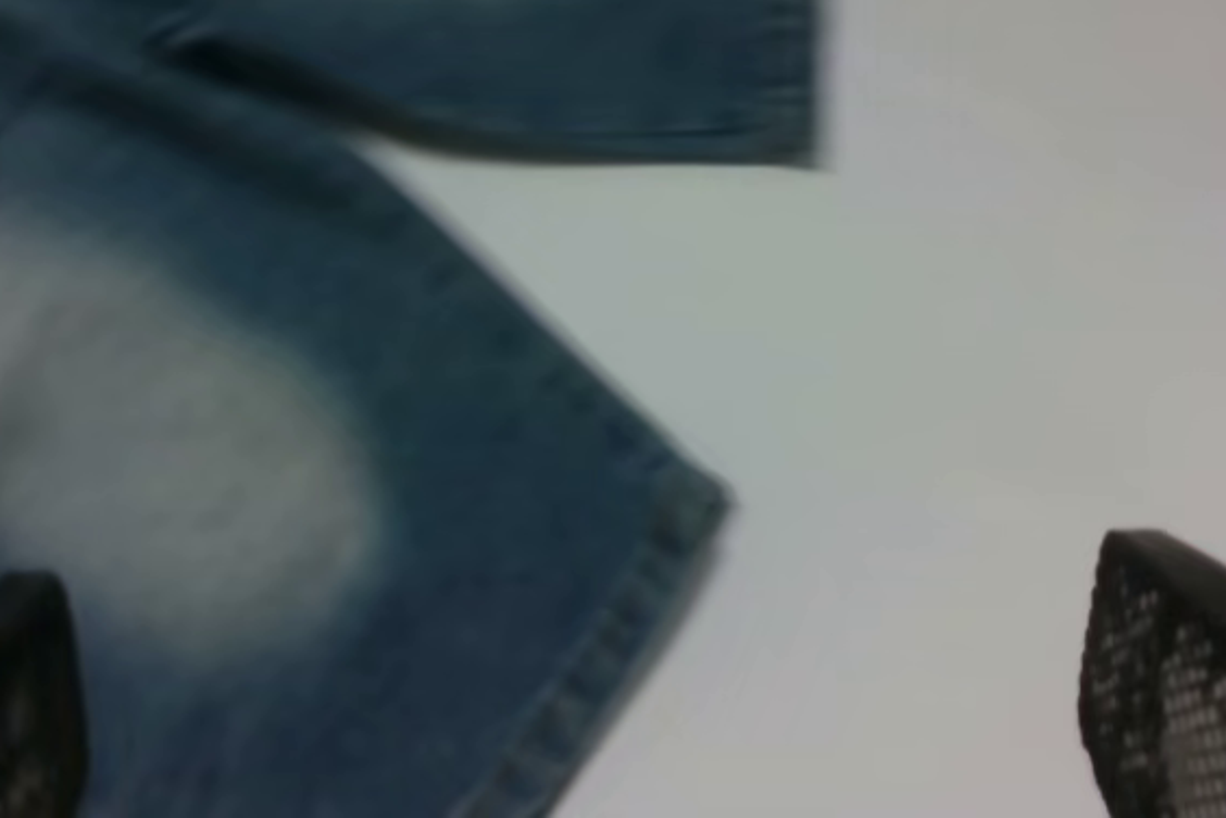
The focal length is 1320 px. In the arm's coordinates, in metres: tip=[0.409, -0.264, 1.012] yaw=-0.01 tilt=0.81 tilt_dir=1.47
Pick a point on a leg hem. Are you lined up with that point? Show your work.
Leg hem: at (622, 623)
Spot straight below the gripper: (443, 797)
Error right in the image ≈ 0.051 m
Error up in the image ≈ 0.048 m
Image right, in the arm's axes = (cos(yaw), sin(yaw)) = (cos(-0.01), sin(-0.01)) = (1.000, -0.010)
Image up, in the arm's axes = (-sin(yaw), cos(yaw)) = (0.010, 1.000)
Move = error right × image right + error up × image up = 0.051 × (1.000, -0.010) + 0.048 × (0.010, 1.000) = (0.051, 0.047) m
Target = tip + move = (0.409, -0.264) + (0.051, 0.047) = (0.460, -0.217) m
Length of the move = √(0.051² + 0.047²) = 0.069 m
Lined up (within 0.02 m)? 0.069 ≥ 0.02, so no
